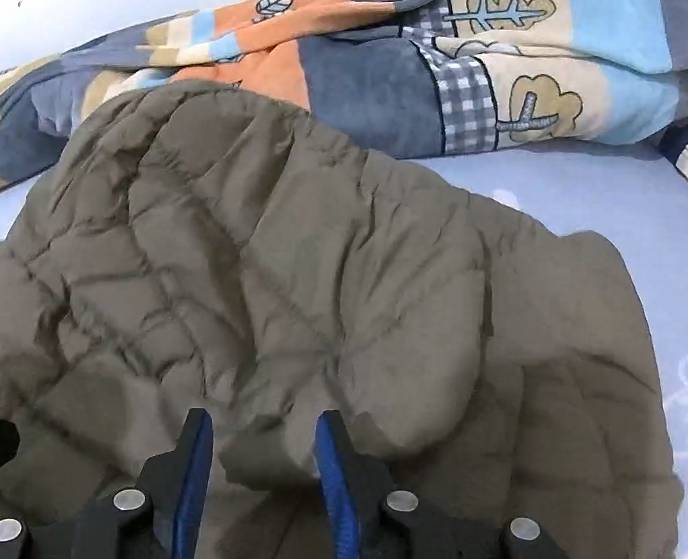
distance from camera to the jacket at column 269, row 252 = 17.1 cm.
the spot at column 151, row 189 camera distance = 17.2 cm.
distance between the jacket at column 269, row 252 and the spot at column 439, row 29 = 39.2 cm.
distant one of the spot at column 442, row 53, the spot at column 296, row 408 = The spot at column 442, row 53.
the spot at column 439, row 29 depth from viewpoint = 40.6 cm.
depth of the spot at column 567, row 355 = 16.8 cm.
